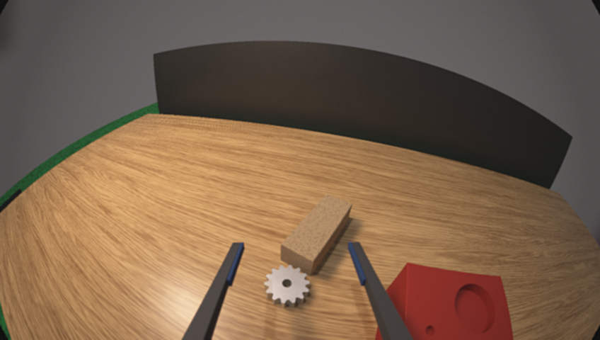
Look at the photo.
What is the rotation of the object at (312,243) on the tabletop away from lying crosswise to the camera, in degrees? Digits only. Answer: 58
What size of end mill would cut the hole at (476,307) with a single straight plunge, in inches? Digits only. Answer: 2
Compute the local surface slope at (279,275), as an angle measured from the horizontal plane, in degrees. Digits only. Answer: 0
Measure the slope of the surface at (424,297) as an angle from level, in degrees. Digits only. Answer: 0
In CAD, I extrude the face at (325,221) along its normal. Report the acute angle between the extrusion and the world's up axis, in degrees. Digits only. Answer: 0
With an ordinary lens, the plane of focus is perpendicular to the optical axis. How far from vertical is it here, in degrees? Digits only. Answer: 32
